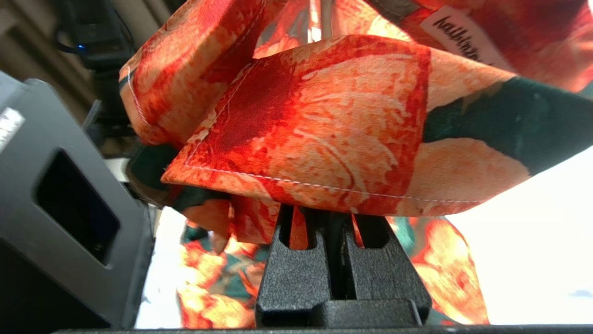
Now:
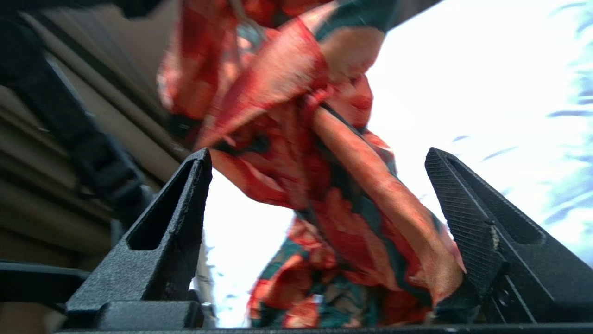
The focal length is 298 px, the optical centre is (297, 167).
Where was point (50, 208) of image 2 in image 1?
[61, 94]
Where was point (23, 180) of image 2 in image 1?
[41, 56]
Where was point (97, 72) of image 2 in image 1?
out of view
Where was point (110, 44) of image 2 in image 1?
out of view
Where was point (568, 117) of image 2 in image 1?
out of view
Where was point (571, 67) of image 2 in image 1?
out of view
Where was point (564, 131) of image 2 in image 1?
out of view
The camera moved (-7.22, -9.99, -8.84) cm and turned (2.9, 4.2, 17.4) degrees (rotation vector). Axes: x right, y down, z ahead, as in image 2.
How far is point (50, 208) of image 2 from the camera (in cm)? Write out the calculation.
In image 1: (61, 94)
Lens distortion: small
Without the rotation = (61, 94) rotated by (-2.9, -4.2, -17.4) degrees = (15, 187)
Shift in x = 15 - 50 = -35 px
Pixels from centre = 15 - 297 = -282 px
Depth = (focal length * move right - pixels from centre * move ahead) / shift = (298 * (-7.22) - (-282) * (-8.84)) / (-35) = (-2151.56 - 2492.88) / (-35) = -4644.44 / (-35) = 132.7 cm
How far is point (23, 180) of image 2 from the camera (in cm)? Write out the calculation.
In image 1: (41, 56)
Lens distortion: small
Without the rotation = (41, 56) rotated by (-2.9, -4.2, -17.4) degrees = (-17, 155)
Shift in x = -17 - 23 = -40 px
Pixels from centre = -17 - 297 = -314 px
Depth = (focal length * move right - pixels from centre * move ahead) / shift = (298 * (-7.22) - (-314) * (-8.84)) / (-40) = (-2151.56 - 2775.76) / (-40) = -4927.32 / (-40) = 123.2 cm
